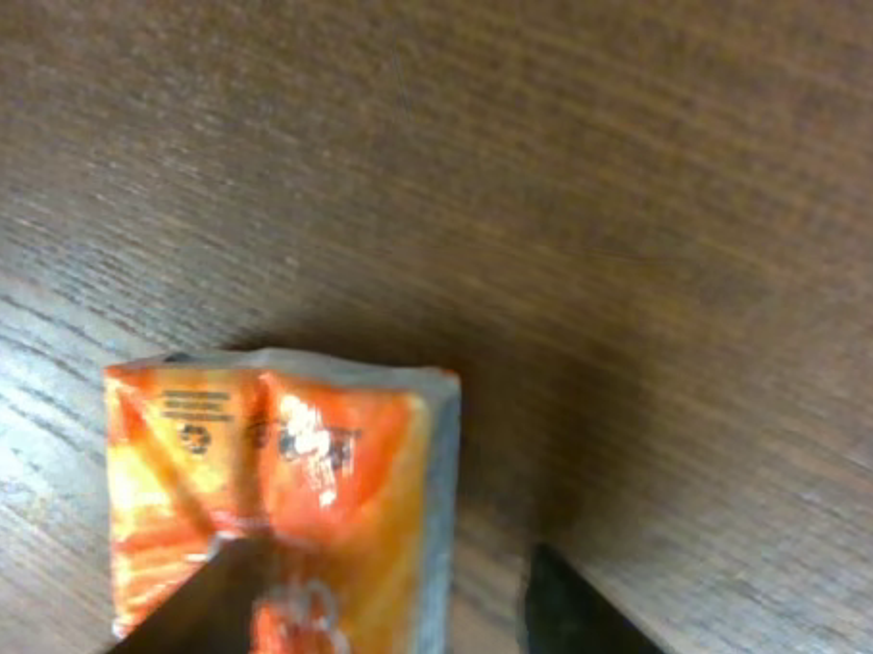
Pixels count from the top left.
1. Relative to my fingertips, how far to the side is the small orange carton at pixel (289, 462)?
Something like 13 millimeters left.
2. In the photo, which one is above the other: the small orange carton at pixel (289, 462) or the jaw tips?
The small orange carton at pixel (289, 462) appears above the jaw tips in the photo.
